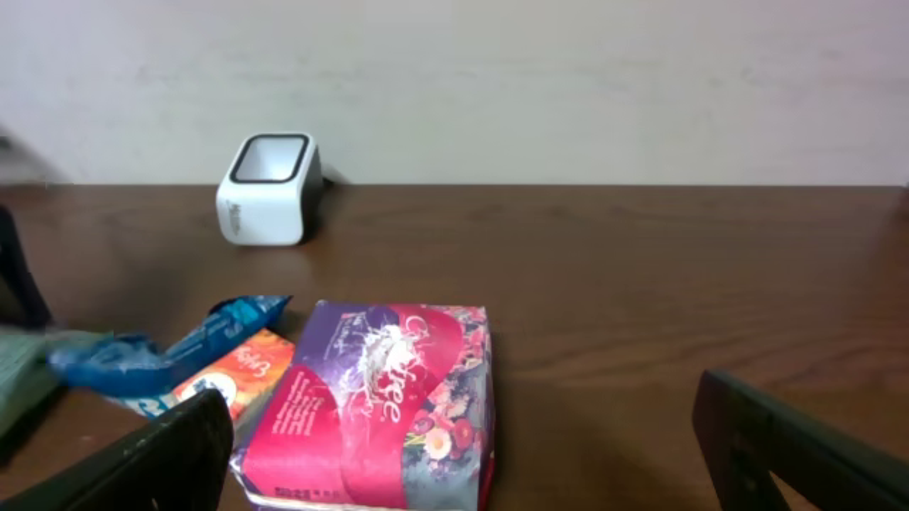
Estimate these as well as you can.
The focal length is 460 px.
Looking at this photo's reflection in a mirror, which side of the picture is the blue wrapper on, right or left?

right

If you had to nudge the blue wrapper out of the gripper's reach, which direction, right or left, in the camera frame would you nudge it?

left

